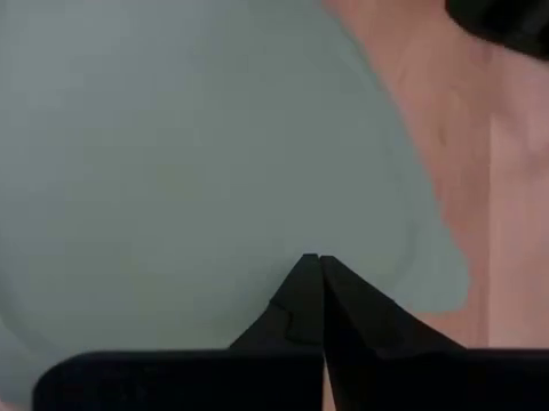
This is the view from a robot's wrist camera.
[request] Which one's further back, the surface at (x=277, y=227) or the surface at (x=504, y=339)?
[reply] the surface at (x=504, y=339)
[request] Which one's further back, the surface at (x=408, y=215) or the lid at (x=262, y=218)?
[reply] the surface at (x=408, y=215)
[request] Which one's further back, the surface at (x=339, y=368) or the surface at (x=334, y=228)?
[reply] the surface at (x=334, y=228)
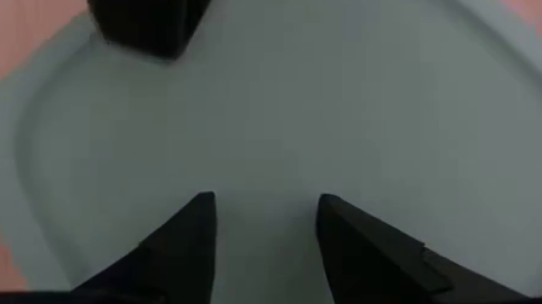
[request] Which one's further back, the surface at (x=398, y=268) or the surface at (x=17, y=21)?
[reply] the surface at (x=17, y=21)
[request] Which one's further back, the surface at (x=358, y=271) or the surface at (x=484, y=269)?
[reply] the surface at (x=484, y=269)
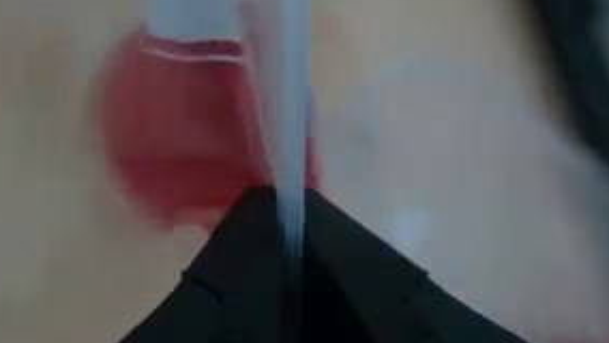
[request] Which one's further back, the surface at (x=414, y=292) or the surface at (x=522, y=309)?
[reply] the surface at (x=522, y=309)
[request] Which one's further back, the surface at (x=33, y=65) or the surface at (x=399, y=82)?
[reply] the surface at (x=399, y=82)
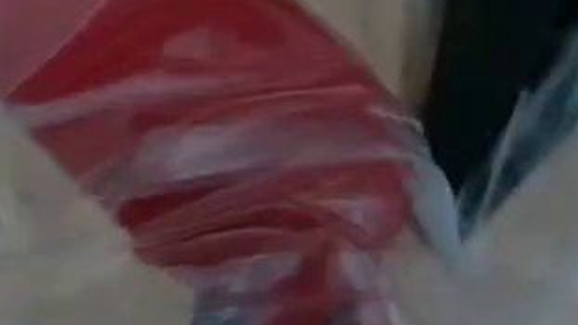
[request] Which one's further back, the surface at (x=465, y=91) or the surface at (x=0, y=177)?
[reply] the surface at (x=0, y=177)
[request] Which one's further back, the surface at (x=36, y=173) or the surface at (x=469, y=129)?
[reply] the surface at (x=36, y=173)
